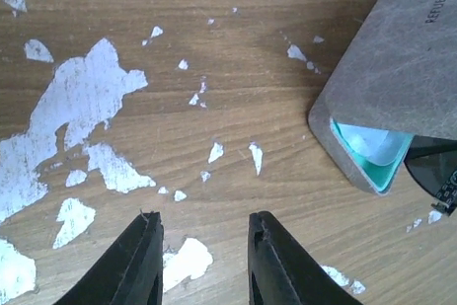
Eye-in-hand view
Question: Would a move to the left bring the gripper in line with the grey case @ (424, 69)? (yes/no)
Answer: no

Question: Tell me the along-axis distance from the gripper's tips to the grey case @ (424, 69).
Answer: 7.2 cm

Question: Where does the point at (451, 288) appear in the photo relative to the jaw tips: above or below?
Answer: below

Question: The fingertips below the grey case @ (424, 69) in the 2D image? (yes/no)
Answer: yes

